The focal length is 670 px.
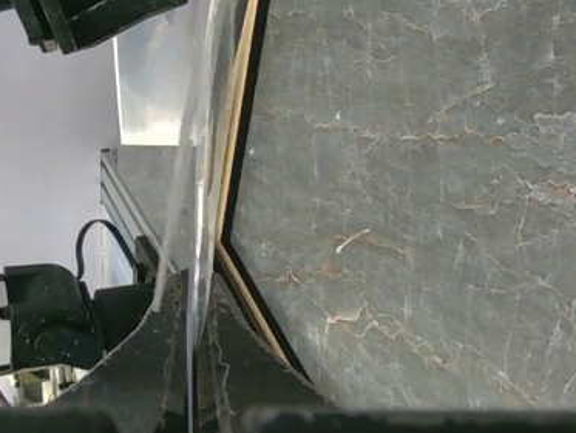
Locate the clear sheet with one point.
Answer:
(212, 116)

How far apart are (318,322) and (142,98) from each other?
342mm

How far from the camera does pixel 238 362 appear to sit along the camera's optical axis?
0.302 ft

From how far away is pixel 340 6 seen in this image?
310mm

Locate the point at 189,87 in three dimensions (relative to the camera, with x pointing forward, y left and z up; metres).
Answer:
(0.489, 0.074, 0.096)

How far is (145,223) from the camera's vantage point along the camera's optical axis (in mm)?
671

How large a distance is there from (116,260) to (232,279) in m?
0.37

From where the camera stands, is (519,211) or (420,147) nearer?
(519,211)

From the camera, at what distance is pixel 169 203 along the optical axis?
587 millimetres

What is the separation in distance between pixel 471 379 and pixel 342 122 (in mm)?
128

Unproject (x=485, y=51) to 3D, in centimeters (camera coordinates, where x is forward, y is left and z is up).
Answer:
(23.4, -6.6, 5.5)

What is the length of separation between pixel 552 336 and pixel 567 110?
7.0 cm

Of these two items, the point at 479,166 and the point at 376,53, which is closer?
the point at 479,166

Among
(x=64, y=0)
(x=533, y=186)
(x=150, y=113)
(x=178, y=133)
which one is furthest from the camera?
(x=150, y=113)

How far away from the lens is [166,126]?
0.58 m

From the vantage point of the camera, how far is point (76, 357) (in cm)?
54.3

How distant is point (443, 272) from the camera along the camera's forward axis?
0.873ft

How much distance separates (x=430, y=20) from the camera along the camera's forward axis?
25.7 centimetres
